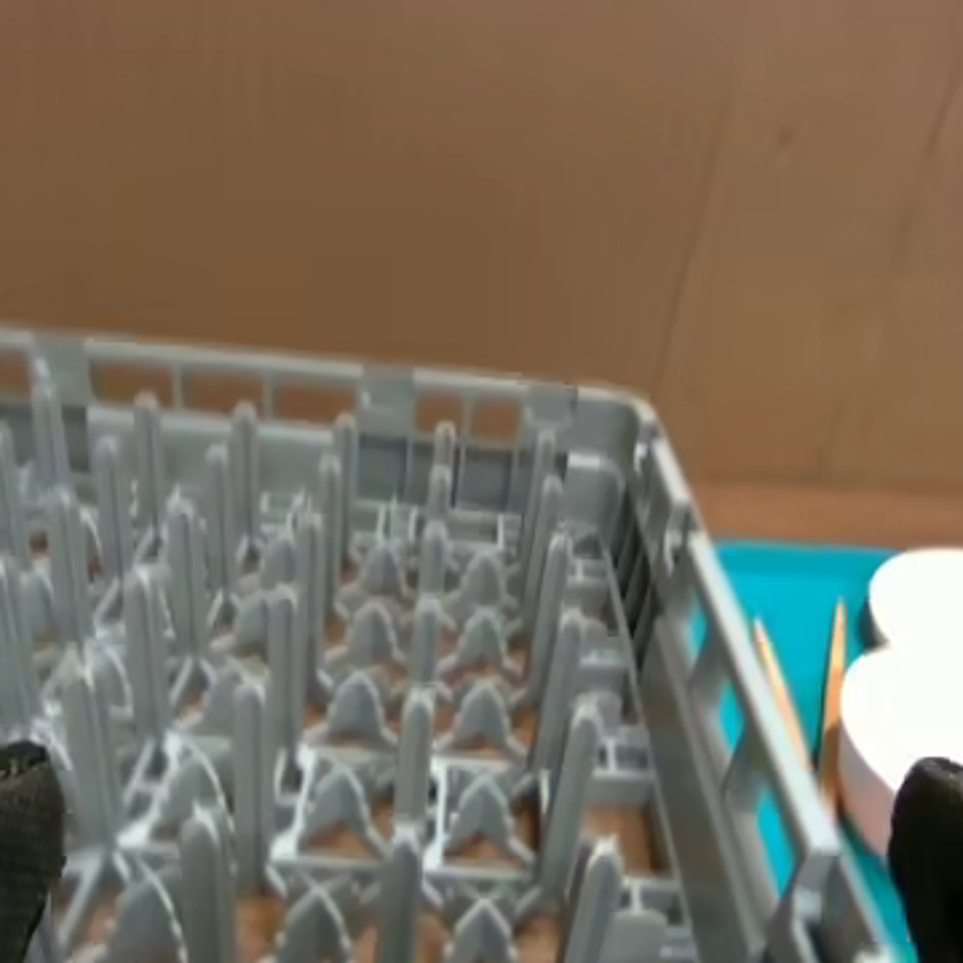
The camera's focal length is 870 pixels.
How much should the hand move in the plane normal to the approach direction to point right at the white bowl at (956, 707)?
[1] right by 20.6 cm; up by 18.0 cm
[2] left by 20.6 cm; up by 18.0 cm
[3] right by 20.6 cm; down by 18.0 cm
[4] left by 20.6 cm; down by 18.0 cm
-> [3]
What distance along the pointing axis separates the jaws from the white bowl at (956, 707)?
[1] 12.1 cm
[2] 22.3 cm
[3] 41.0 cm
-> [2]
